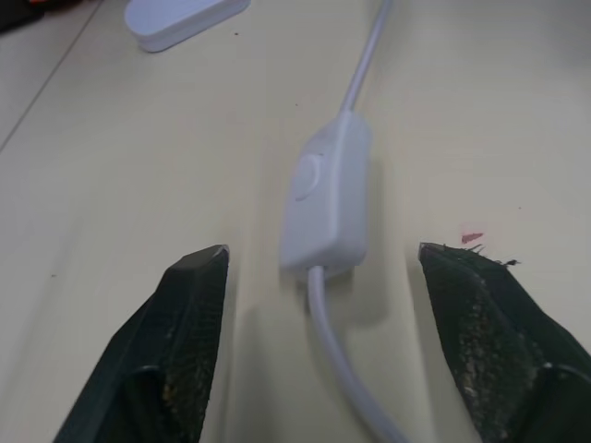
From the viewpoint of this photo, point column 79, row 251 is 14.7 centimeters away.
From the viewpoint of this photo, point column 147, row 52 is 21.1 centimeters away.
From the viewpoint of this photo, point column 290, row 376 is 10.0 centimeters away.
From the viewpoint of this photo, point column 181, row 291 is 7.3 centimeters away.
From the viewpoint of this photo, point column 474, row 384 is 7.3 centimeters away.
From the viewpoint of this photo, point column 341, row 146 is 10.2 centimeters away.
